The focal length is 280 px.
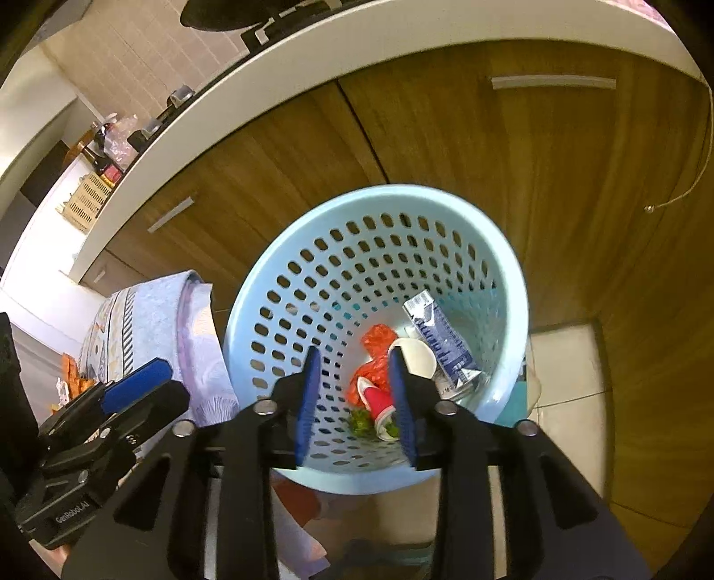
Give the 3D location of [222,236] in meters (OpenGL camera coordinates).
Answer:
(-0.207, 0.083, -0.385)

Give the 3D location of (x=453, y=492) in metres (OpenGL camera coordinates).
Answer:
(0.021, -0.044, -0.045)

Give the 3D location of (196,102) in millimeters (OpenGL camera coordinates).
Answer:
(-149, 176, -180)

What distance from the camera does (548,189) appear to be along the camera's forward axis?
255 millimetres

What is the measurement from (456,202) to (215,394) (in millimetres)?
250

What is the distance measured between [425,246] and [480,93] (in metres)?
0.172

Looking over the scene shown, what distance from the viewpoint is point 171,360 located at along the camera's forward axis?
19.0 cm

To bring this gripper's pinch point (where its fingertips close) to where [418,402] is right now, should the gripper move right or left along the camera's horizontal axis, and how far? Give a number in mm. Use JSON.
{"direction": "right", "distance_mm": 19}

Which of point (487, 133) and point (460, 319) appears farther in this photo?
point (460, 319)

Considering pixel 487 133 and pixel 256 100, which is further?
pixel 487 133

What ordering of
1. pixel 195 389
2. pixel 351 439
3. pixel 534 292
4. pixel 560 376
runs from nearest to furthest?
pixel 195 389
pixel 351 439
pixel 534 292
pixel 560 376

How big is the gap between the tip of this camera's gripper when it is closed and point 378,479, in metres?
0.077

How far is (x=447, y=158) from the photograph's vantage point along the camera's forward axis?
24.9 cm

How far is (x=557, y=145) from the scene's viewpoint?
0.660ft

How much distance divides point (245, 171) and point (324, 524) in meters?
0.892

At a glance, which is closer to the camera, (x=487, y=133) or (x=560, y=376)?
(x=487, y=133)

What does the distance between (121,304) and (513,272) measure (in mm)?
476

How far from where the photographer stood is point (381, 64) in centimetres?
16.7

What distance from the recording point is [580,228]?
29.6 centimetres

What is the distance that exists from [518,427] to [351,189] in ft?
0.949

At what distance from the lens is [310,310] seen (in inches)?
13.68

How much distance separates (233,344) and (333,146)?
22.2 centimetres

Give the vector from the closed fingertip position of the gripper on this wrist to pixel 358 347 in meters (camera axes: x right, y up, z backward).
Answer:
(0.002, -0.053, -0.294)

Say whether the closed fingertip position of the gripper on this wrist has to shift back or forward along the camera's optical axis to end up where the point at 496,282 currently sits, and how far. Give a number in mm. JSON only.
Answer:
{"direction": "forward", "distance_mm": 57}

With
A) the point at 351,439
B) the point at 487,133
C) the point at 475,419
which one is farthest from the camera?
the point at 351,439

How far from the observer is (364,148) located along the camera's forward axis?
25.0 centimetres

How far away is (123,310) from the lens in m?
0.286
